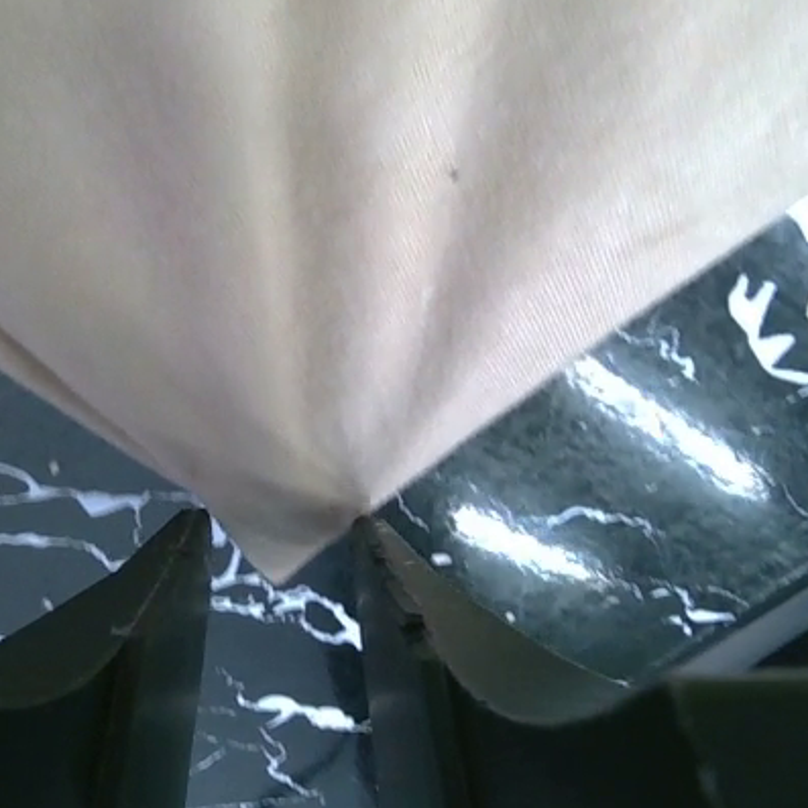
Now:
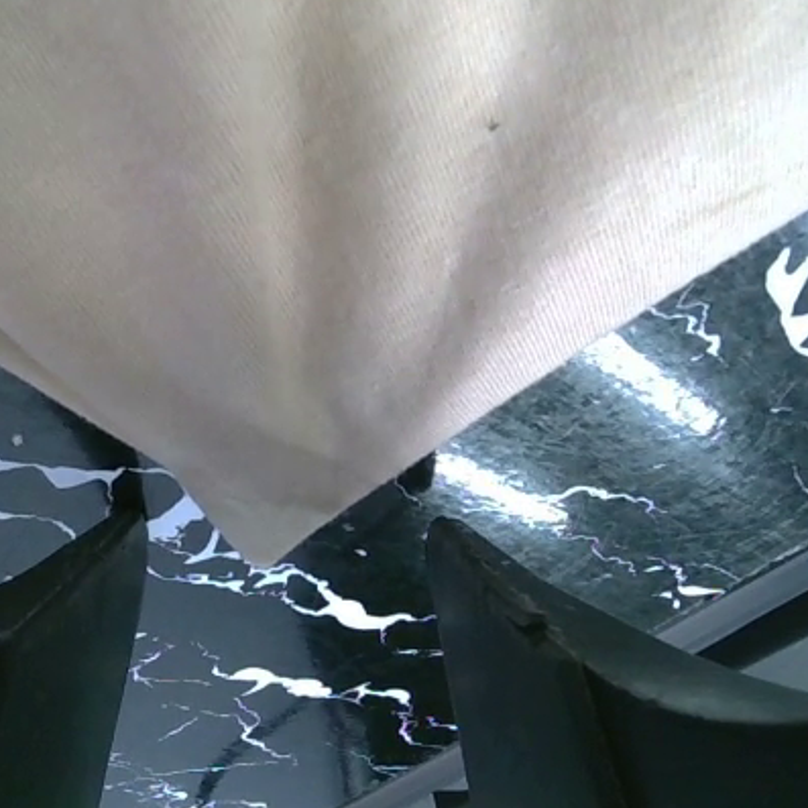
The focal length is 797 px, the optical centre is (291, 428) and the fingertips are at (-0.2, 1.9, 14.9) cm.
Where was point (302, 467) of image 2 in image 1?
[307, 488]
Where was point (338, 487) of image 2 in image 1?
[340, 508]
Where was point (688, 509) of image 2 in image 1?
[686, 531]
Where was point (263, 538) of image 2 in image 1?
[277, 559]
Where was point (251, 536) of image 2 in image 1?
[267, 557]
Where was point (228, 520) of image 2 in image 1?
[247, 541]
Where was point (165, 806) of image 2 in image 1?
out of view
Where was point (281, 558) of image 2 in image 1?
[291, 580]
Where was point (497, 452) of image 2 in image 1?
[494, 476]
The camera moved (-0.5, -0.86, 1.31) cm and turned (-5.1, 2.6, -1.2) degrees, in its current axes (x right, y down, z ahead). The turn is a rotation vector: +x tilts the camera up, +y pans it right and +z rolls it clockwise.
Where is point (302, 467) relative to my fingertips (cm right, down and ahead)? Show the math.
Match in image 1: (307, 488)
Lens distortion: small
With the camera's turn undone = (307, 488) rotated by (5.1, -2.6, 1.2) degrees = (270, 417)
Disparity in y = 417 − 467 = -50 px
Pixels from centre = 417 − 428 = -11 px
Depth = (focal length × move down − pixels from centre × move ahead) ÷ disparity = (797 × (-0.86) − (-11) × 1.31) ÷ (-50) = (-685.42 − (-14.41)) ÷ (-50) = -671.01 ÷ (-50) = 13.4 cm
Right of the camera = (x − centre x) × depth ÷ focal length = (302 − 291) × 13.4 ÷ 797 = 0.2 cm
Down from the camera = (y − centre y) × depth ÷ focal length = (467 − 428) × 13.4 ÷ 797 = 0.7 cm
From the fingertips = (right, down, depth) − fingertips = (0.2, 0.7, 13.4) − (-0.2, 1.9, 14.9) = (0.4, -1.2, -1.5) cm
Would closing now pinch that exact spot? no
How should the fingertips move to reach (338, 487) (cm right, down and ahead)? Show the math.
Match in image 1: (340, 508)
Lens distortion: small
With the camera's turn undone = (340, 508) rotated by (5.1, -2.6, 1.2) degrees = (303, 437)
Disparity in y = 437 − 487 = -50 px
Pixels from centre = 437 − 428 = 9 px
Depth = (focal length × move down − pixels from centre × move ahead) ÷ disparity = (797 × (-0.86) − 9 × 1.31) ÷ (-50) = (-685.42 − 11.79) ÷ (-50) = -697.21 ÷ (-50) = 13.9 cm
Right of the camera = (x − centre x) × depth ÷ focal length = (338 − 291) × 13.9 ÷ 797 = 0.8 cm
Down from the camera = (y − centre y) × depth ÷ focal length = (487 − 428) × 13.9 ÷ 797 = 1.0 cm
From the fingertips = (right, down, depth) − fingertips = (0.8, 1.0, 13.9) − (-0.2, 1.9, 14.9) = (1.0, -0.9, -1.0) cm
Would closing now pinch that exact spot? maybe
